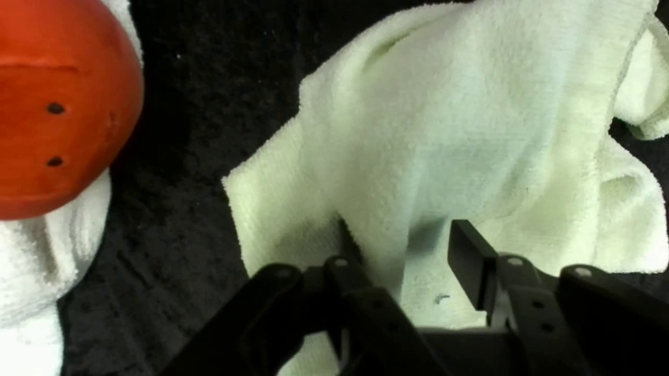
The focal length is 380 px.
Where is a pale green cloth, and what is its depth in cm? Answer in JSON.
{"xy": [470, 131], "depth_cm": 14.9}
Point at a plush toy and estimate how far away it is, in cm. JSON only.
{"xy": [63, 105], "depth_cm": 10.8}
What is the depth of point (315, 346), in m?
0.160
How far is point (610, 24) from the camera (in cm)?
16.0
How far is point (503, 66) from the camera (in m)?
0.150
